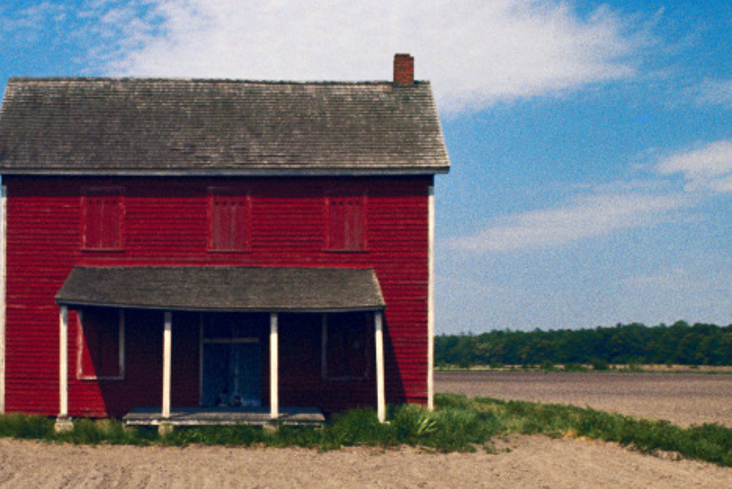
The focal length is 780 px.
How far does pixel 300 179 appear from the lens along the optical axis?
814 inches

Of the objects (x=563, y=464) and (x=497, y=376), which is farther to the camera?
(x=497, y=376)

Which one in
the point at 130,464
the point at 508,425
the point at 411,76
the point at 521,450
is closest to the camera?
the point at 130,464

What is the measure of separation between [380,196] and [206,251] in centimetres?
472

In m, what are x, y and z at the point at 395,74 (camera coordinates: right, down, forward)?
(0.65, -4.79, 23.78)

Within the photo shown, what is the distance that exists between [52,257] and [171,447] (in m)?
6.53

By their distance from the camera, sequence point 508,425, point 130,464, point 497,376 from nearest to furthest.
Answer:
point 130,464, point 508,425, point 497,376

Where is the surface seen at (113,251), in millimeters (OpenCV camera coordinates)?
(-6539, 122, 19457)

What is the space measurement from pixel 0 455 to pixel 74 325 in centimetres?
557

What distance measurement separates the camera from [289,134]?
2136 cm

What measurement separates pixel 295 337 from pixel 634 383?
41.4m

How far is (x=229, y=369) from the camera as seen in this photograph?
19728mm

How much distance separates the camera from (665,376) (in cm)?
6596

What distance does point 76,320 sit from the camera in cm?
1863

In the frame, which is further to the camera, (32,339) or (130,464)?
(32,339)

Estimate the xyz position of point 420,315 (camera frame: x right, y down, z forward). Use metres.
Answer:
(1.31, 1.88, 20.77)

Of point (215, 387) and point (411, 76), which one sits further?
point (411, 76)

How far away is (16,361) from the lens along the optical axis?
18268mm

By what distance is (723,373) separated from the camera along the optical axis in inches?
2834

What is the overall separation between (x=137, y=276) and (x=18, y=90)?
679cm

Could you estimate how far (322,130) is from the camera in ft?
70.9

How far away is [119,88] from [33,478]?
13266 mm

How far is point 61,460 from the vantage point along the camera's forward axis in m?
13.4
